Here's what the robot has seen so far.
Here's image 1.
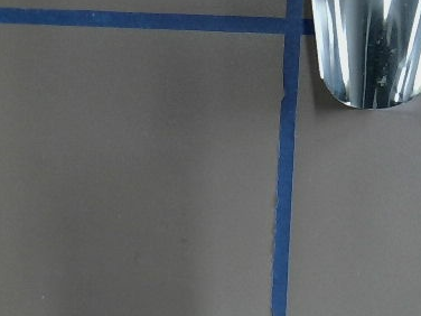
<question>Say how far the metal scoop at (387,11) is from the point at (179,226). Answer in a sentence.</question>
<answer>Taking depth into account, the metal scoop at (387,11) and the point at (179,226) are 0.181m apart.</answer>
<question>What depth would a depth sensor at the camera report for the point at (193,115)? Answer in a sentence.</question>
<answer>The range from the camera to the point at (193,115) is 0.335m.</answer>
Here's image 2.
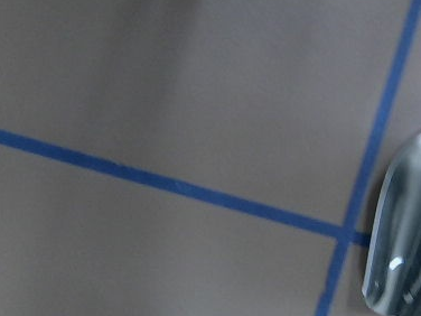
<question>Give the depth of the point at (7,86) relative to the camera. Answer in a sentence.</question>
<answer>The z-distance from the camera to the point at (7,86) is 0.379m.</answer>
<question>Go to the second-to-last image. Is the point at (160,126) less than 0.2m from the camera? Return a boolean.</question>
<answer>false</answer>
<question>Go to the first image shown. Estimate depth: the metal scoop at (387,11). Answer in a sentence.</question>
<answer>The range from the camera to the metal scoop at (387,11) is 0.300m.</answer>
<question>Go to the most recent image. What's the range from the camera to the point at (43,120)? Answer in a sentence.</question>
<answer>The point at (43,120) lies at roughly 0.377m from the camera.</answer>
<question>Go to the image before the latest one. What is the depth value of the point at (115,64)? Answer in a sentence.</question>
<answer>The point at (115,64) is at a depth of 0.340m.</answer>
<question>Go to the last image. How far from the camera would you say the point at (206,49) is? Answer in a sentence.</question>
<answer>From the lens, the point at (206,49) is about 0.381m away.</answer>
